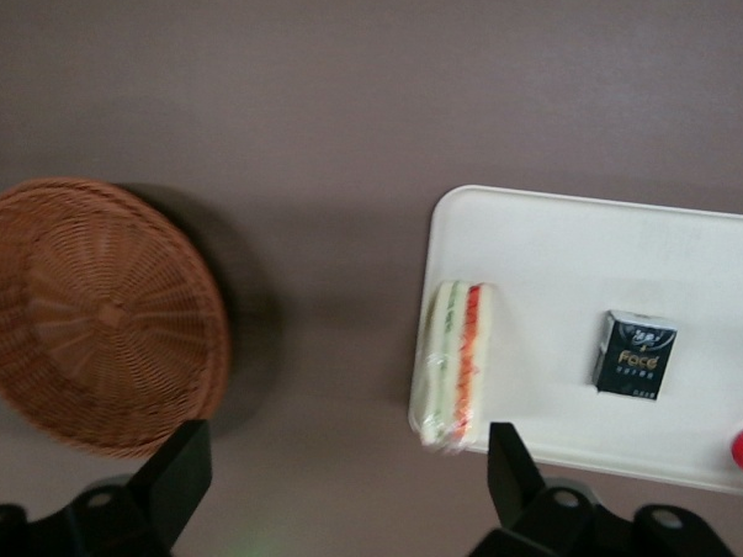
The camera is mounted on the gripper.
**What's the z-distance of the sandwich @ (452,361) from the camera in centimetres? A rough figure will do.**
roughly 42 centimetres

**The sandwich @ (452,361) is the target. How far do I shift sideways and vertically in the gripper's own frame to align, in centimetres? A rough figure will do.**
7 centimetres right / 7 centimetres down

